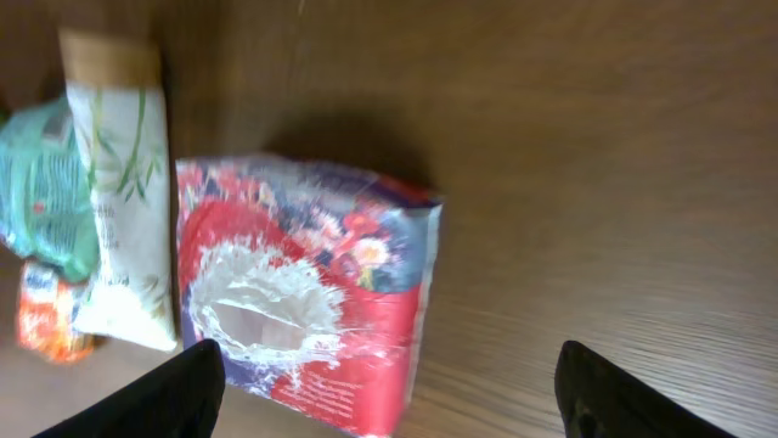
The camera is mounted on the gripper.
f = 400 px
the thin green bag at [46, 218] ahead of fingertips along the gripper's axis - 153 mm
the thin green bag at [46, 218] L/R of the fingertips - left
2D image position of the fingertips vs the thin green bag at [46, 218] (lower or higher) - lower
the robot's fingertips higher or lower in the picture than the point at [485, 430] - higher
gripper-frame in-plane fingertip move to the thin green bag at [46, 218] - left: 217 mm, down: 33 mm
